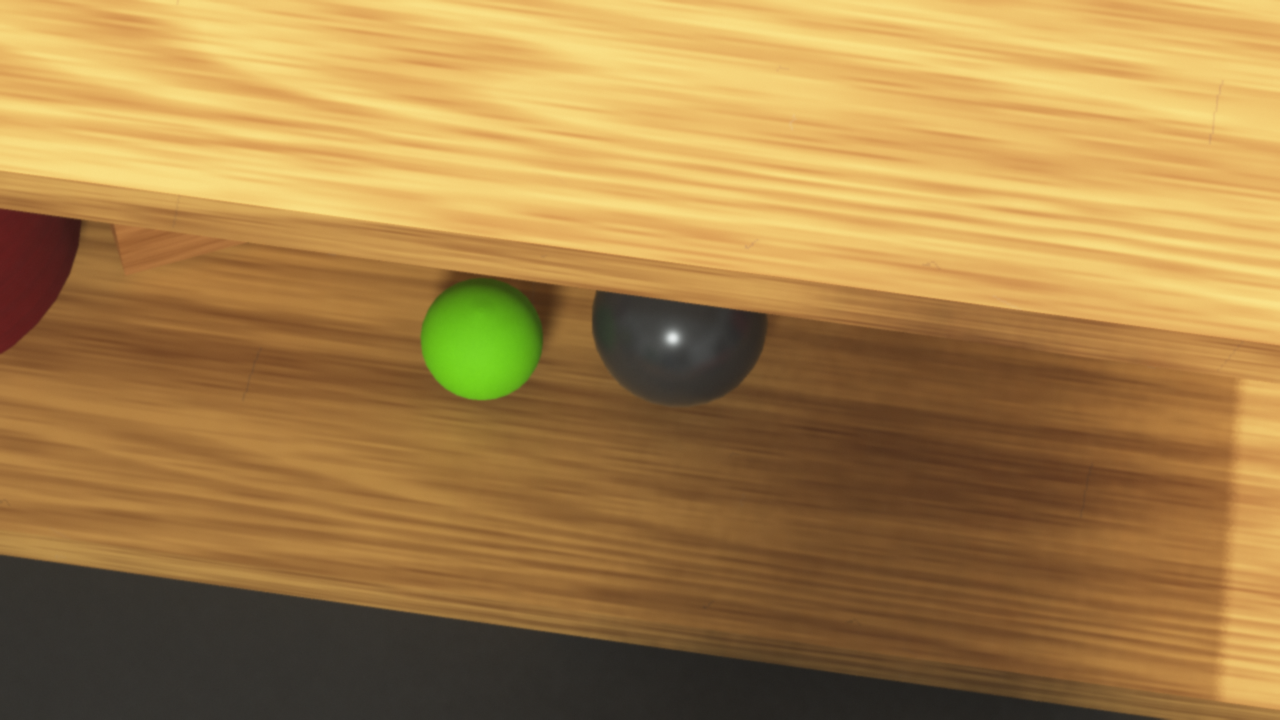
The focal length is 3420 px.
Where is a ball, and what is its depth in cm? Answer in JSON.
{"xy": [481, 339], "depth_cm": 76.1}
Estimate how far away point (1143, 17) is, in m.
0.64
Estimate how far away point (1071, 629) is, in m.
0.76
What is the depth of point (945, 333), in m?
0.62
